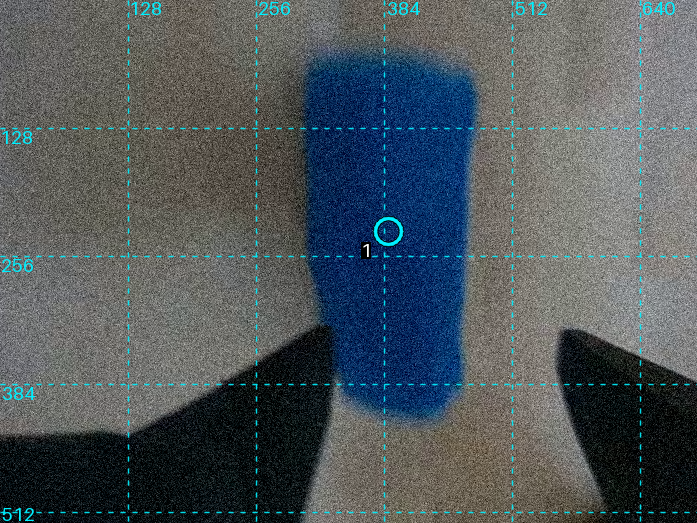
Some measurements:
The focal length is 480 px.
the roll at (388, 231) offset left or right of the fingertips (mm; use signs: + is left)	+15
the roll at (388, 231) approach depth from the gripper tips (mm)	34
